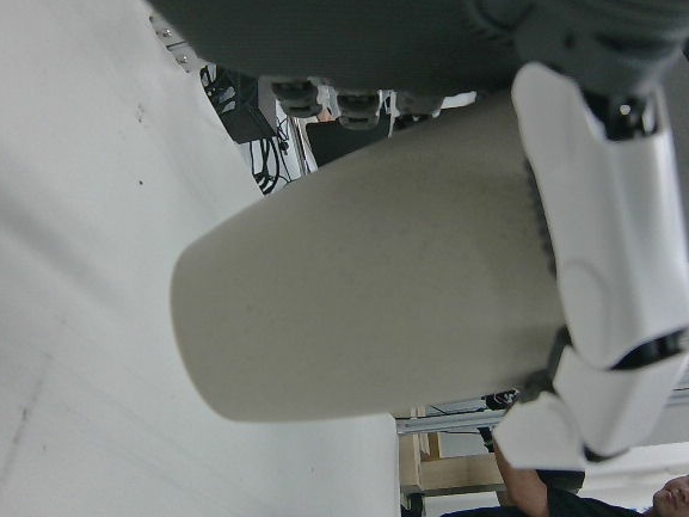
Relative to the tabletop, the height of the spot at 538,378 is 0.268 meters.
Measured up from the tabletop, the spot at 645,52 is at 0.284 meters.
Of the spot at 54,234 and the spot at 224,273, the spot at 54,234 is lower.
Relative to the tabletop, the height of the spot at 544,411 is 0.267 meters.
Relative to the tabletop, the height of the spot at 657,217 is 0.284 meters.
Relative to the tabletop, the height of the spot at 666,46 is 0.286 meters.
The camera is 0.259 meters above the tabletop.
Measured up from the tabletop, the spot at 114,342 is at 0.000 meters.
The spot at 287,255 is 0.220 meters above the tabletop.
